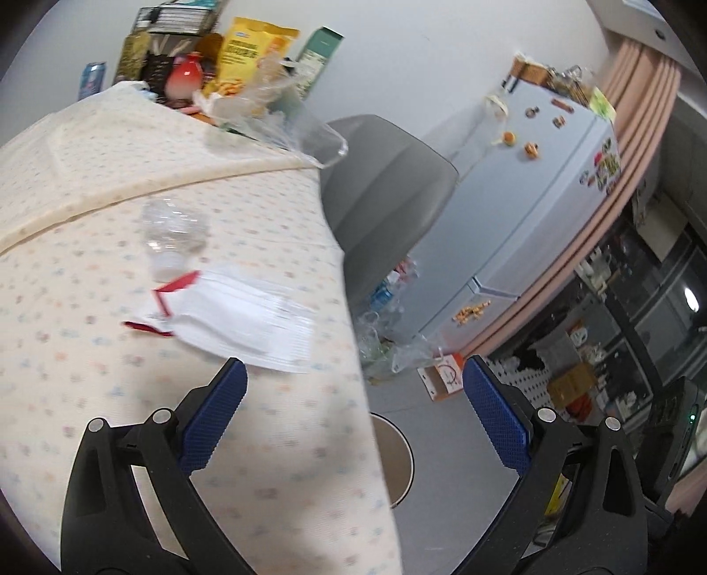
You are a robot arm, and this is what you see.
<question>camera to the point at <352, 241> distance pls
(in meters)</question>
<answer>0.758</answer>
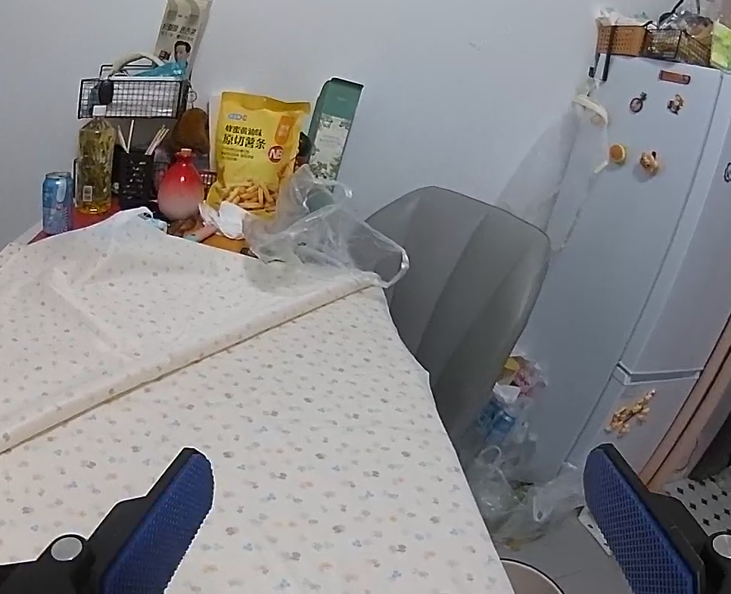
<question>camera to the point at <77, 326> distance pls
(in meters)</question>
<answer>0.516</answer>
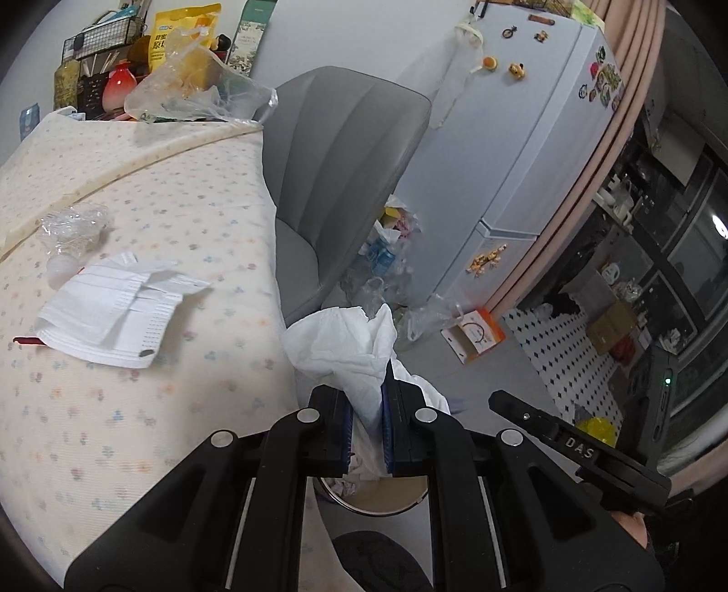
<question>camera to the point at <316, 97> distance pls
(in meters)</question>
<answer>0.601</answer>
